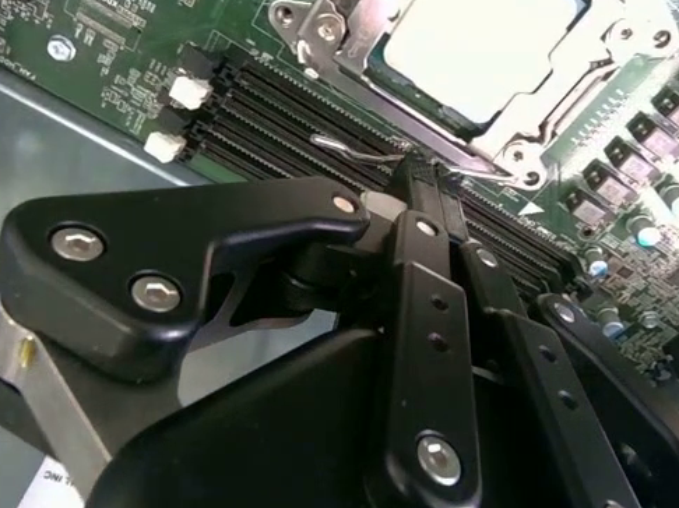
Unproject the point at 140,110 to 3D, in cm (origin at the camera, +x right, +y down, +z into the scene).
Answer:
(-6.4, -4.6, 18.0)

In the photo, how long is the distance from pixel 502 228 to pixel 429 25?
76mm

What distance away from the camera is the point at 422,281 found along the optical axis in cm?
9.5

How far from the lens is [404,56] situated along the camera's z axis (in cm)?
15.3

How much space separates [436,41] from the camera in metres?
0.150

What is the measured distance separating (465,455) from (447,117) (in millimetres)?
124

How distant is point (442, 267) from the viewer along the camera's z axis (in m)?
0.106

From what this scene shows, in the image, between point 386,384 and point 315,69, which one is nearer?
point 386,384

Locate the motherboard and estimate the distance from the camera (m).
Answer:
[118,0], 0.160 m

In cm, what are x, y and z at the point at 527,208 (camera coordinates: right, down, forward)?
(6.5, -1.6, 18.9)

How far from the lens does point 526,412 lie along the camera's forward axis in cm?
8.0

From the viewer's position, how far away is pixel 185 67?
154 millimetres

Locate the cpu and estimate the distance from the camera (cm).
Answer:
(482, 20), 14.5 cm

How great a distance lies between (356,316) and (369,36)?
0.084 m

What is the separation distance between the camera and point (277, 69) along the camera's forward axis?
168 mm

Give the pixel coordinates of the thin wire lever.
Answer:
(330,143)

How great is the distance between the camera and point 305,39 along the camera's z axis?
6.22 inches

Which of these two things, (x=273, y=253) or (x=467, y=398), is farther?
(x=273, y=253)

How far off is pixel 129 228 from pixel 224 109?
0.101 m

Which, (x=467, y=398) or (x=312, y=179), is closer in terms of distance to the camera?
(x=467, y=398)
